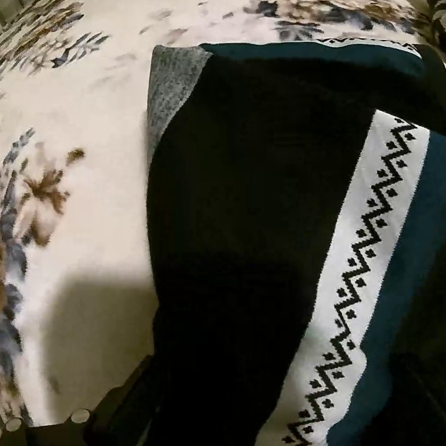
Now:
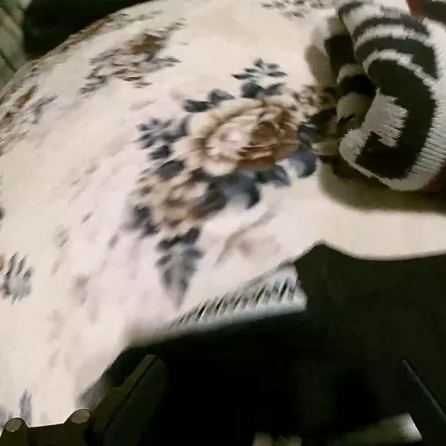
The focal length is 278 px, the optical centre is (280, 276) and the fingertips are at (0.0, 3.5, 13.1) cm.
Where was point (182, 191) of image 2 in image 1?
[310, 4]
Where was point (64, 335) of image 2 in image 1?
[134, 64]
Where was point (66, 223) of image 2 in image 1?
[172, 7]
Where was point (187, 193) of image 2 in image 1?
[314, 6]
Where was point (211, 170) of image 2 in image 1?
[336, 4]
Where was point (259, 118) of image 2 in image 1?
[372, 3]
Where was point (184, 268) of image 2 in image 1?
[303, 33]
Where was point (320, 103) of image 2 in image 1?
[416, 17]
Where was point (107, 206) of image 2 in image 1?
[228, 0]
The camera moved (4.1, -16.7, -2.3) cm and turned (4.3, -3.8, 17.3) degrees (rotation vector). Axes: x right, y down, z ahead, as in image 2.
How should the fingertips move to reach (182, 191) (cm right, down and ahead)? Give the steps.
Match in image 1: (310, 4)
Lens distortion: too large to triangulate
Depth by eye: about 20.6 cm
Right of the camera: about -7.8 cm
Down from the camera: about -6.9 cm
Offset = (right, down, depth) - fingertips = (-7.8, -6.9, 20.6) - (0.0, 3.5, 13.1) = (-7.8, -10.4, 7.5) cm
Would the fingertips close on that exact spot? no
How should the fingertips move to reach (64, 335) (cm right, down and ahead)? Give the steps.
Match in image 1: (134, 64)
Lens distortion: too large to triangulate
Depth by eye: about 18.4 cm
Right of the camera: about -18.9 cm
Down from the camera: about 5.1 cm
Offset = (right, down, depth) - fingertips = (-18.9, 5.1, 18.4) - (0.0, 3.5, 13.1) = (-18.9, 1.6, 5.3) cm
Would the fingertips close on that exact spot? no
